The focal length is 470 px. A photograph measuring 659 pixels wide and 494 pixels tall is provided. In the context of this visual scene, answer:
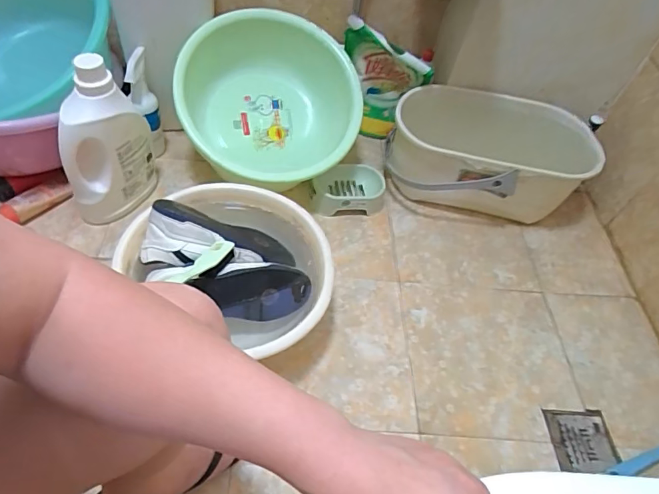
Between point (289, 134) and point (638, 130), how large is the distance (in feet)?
2.298

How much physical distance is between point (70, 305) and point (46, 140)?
0.708 meters

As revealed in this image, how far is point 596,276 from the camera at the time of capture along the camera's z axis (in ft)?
3.197

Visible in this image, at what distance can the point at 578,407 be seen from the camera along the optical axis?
807 mm

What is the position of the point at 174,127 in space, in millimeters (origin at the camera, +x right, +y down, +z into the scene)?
(-370, -285, 1083)

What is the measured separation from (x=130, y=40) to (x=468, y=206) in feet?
2.654

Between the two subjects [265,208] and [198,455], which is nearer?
[198,455]

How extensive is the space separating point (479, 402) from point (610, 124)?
0.660 m

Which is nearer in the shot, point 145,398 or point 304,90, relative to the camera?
point 145,398

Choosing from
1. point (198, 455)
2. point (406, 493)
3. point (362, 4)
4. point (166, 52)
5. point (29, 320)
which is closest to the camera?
point (29, 320)

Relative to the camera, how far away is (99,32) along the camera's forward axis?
96.5 cm

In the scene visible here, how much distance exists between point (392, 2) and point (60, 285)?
1034mm

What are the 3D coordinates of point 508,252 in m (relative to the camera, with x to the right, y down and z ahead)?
(0.364, 0.012, 0.996)

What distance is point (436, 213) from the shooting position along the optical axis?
1.040 m

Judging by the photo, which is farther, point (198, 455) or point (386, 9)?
point (386, 9)

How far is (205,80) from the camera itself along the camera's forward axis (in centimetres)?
103.5

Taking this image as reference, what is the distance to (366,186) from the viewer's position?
103.3 cm

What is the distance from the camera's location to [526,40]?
0.970 meters

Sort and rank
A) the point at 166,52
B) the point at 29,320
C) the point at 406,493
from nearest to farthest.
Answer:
the point at 29,320 < the point at 406,493 < the point at 166,52

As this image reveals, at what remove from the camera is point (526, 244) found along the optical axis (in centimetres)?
100.9

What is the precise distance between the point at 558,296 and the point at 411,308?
0.289 metres

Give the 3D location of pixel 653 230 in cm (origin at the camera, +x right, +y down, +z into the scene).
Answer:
(58.8, -3.0, 91.3)

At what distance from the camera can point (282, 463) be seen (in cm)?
26.3
